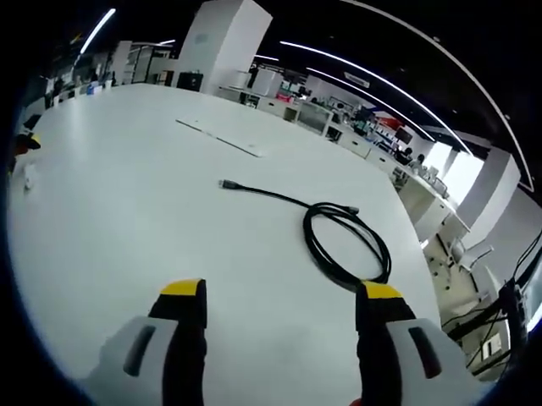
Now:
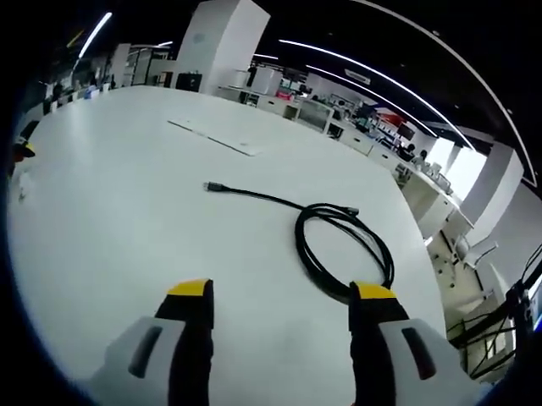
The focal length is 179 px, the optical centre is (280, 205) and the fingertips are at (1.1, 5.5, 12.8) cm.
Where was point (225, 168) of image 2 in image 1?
[234, 168]
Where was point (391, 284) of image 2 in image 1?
[388, 277]
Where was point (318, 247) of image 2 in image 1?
[326, 244]
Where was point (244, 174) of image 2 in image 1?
[253, 174]
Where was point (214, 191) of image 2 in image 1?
[227, 189]
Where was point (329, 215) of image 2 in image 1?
[333, 213]
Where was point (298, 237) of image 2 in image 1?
[307, 233]
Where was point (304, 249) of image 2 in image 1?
[315, 245]
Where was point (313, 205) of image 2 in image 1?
[318, 204]
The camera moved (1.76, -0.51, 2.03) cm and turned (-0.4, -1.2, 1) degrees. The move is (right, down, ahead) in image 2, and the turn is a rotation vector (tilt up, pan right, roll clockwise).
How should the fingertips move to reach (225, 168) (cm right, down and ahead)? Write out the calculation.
Match in image 1: (234, 168)
Lens distortion: too large to triangulate
Estimated depth: about 28.4 cm
Right of the camera: about -9.1 cm
Down from the camera: about -6.1 cm
Offset = (right, down, depth) - fingertips = (-9.1, -6.1, 28.4) - (1.1, 5.5, 12.8) = (-10.2, -11.6, 15.6) cm
If I closed now, would that point be between the fingertips? no
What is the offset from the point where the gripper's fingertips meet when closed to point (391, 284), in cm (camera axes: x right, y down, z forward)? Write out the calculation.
Match in image 1: (388, 277)
Lens distortion: too large to triangulate
Estimated depth: about 18.1 cm
Right of the camera: about 14.3 cm
Down from the camera: about 10.2 cm
Offset = (right, down, depth) - fingertips = (14.3, 10.2, 18.1) - (1.1, 5.5, 12.8) = (13.2, 4.7, 5.3) cm
If I closed now, would that point be between the fingertips? no
